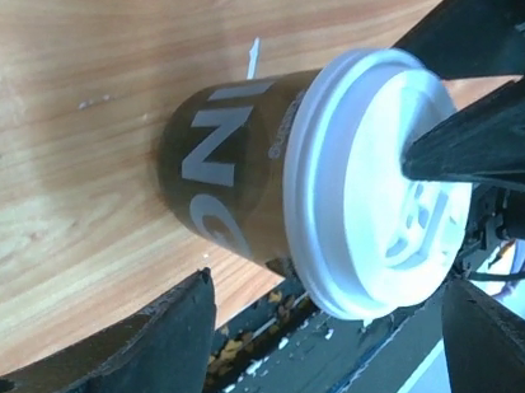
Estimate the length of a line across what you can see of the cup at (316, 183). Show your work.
Real size ≈ 8.1 cm
Opposite edges: (289, 73), (351, 318)
Size in pixels = √((351 - 289)² + (318 - 73)²) = 253 px
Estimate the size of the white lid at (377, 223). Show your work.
Real size ≈ 8.3 cm
Opposite edges: (377, 50), (377, 317)
Size in pixels = 317 - 50 = 267 px
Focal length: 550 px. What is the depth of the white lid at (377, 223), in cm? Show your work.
Distance = focal length · real size / size in pixels = 550 · 8.3 / 267 = 17.1 cm
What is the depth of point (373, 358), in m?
0.385
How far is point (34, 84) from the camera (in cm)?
18.0
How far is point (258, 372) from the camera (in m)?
0.295
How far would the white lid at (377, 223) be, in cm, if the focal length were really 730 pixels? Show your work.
Distance = focal length · real size / size in pixels = 730 · 8.3 / 267 = 22.7 cm
